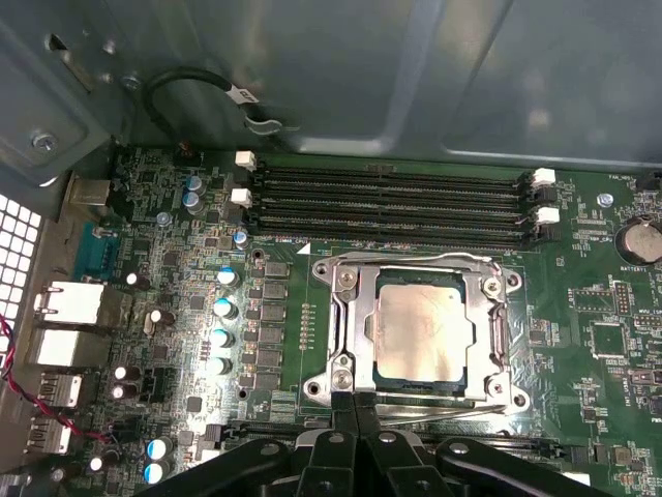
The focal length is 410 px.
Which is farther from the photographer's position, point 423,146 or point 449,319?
point 423,146

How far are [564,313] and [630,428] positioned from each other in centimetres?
5.7

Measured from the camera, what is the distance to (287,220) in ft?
0.68

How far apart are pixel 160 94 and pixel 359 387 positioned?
0.505 feet

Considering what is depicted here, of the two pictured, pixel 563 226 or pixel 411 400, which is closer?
pixel 411 400

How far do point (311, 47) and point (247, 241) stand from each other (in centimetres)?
9.4

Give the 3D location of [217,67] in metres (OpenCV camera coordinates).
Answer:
(-0.045, -0.075, 0.166)

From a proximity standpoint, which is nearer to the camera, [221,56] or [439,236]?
[221,56]

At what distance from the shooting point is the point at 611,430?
18.3cm

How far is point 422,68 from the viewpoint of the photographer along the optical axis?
0.16m

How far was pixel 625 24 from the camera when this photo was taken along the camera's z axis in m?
0.13

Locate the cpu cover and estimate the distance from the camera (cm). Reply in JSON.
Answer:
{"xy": [351, 328], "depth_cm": 18.9}

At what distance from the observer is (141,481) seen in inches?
6.91

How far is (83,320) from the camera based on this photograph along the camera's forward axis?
16.6 centimetres

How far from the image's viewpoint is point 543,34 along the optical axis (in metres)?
0.14

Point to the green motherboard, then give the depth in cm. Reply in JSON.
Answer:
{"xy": [579, 330], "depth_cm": 19.5}

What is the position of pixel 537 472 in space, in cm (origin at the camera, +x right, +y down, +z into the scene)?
(4.9, 5.2, 9.6)

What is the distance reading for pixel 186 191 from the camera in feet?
0.69

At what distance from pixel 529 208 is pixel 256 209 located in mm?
134
